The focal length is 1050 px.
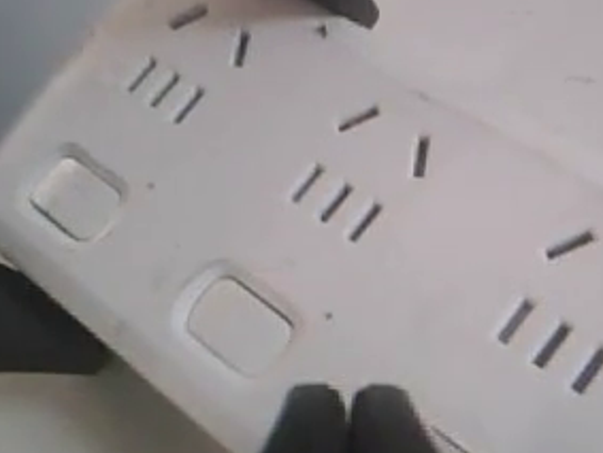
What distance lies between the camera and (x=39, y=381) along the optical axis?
0.657ft

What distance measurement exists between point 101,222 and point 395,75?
2.09 inches

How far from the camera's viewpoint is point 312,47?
0.176m

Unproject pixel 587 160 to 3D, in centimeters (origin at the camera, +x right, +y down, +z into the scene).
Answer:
(5.2, -1.2, 18.9)

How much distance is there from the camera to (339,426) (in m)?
0.117

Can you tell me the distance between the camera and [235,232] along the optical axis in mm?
163

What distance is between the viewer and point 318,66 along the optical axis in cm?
17.3

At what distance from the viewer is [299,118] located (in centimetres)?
17.0

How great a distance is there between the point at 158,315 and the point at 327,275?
26 millimetres

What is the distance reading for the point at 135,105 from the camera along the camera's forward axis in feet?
0.587

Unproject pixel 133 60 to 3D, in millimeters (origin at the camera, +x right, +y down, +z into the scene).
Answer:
(-29, -29, 184)

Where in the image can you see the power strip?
(499, 262)

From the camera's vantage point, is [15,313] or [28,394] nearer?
[15,313]

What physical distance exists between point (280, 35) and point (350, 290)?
0.050 m

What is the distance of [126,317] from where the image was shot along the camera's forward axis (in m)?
0.160

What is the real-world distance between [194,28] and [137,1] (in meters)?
0.014
